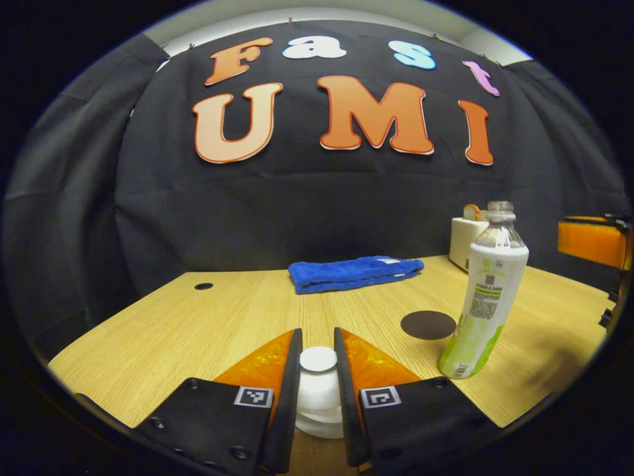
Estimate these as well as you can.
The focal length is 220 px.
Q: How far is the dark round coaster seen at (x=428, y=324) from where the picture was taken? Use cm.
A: The dark round coaster seen at (x=428, y=324) sits about 31.1 cm away.
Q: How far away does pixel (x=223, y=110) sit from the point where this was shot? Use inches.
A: That's 22.1 in.
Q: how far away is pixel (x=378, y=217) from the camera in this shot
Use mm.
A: About 658 mm.
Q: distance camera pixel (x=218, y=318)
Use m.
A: I'd say 0.379 m.
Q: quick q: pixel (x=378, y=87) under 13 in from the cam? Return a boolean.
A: False
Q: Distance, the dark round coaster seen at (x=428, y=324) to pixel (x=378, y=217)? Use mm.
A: I get 427 mm.
